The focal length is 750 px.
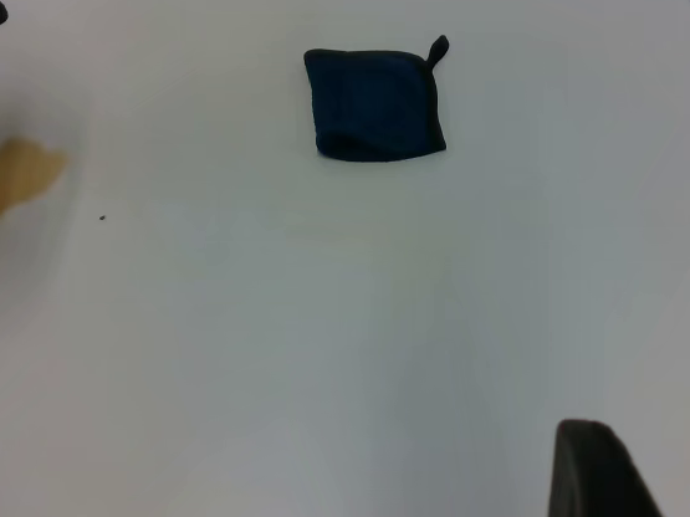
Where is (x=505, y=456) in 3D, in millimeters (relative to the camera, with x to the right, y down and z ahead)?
(101, 125, 477)

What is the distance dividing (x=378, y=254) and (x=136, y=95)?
262mm

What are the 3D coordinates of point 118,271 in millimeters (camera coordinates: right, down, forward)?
(-165, 10, 558)

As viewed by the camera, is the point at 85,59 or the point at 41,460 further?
the point at 85,59

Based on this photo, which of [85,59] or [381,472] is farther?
[85,59]

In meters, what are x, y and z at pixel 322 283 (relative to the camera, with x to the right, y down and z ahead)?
(-0.016, 0.019, 0.549)

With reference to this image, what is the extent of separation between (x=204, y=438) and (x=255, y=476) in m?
0.043

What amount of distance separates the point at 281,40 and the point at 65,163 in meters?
0.220

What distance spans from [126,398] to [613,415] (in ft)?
1.046

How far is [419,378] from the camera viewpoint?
0.507m

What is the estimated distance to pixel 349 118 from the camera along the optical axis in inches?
24.41

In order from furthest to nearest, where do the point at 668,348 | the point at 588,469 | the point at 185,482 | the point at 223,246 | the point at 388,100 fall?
1. the point at 388,100
2. the point at 223,246
3. the point at 668,348
4. the point at 185,482
5. the point at 588,469

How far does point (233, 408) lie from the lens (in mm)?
498

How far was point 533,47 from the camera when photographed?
682 millimetres

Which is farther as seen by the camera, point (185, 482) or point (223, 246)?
point (223, 246)

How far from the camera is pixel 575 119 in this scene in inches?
24.94

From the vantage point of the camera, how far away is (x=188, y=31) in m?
0.699

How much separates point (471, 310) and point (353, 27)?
12.16 inches

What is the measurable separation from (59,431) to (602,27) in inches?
22.25

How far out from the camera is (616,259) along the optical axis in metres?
0.557

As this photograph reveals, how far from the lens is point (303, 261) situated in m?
0.560

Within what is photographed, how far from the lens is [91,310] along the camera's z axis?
1.773 ft

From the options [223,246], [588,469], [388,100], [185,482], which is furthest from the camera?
[388,100]
